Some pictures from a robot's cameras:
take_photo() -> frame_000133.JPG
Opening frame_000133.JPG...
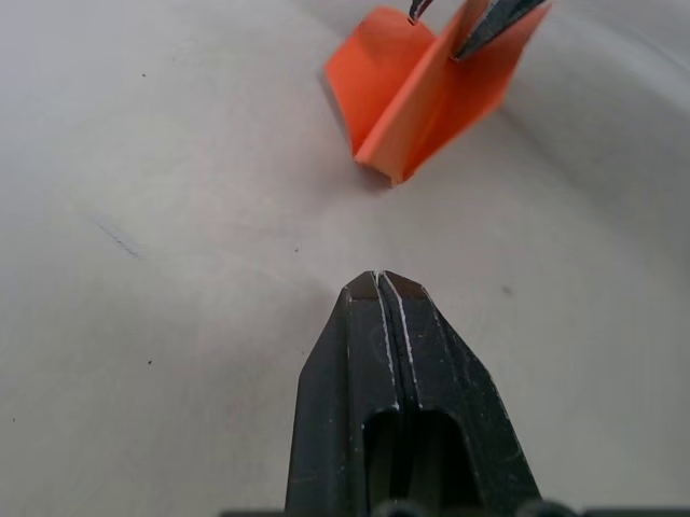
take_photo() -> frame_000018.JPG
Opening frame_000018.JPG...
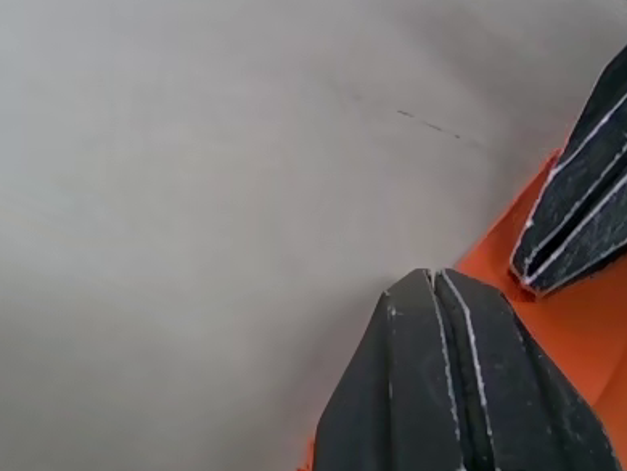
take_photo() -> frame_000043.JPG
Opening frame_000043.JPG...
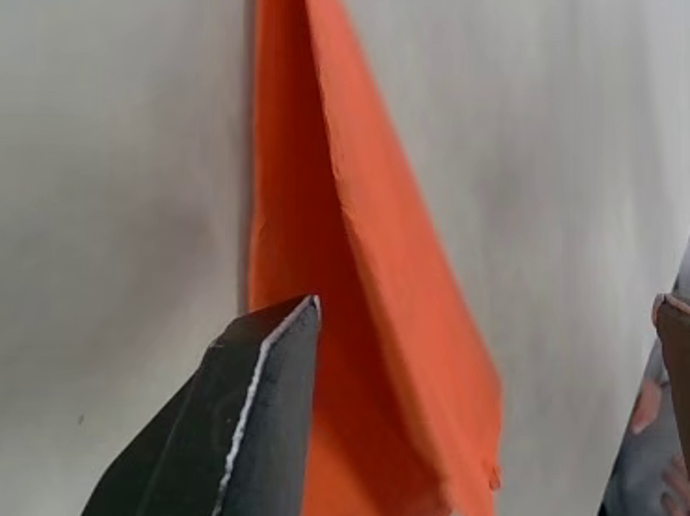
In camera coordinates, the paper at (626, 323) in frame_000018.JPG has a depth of 4.1 inches.
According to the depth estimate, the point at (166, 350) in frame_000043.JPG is 4.3 inches from the camera.
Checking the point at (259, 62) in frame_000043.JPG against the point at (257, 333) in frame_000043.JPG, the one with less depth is the point at (257, 333) in frame_000043.JPG.
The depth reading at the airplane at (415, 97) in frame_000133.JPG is 5.7 inches.
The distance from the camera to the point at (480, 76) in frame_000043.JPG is 7.7 inches.
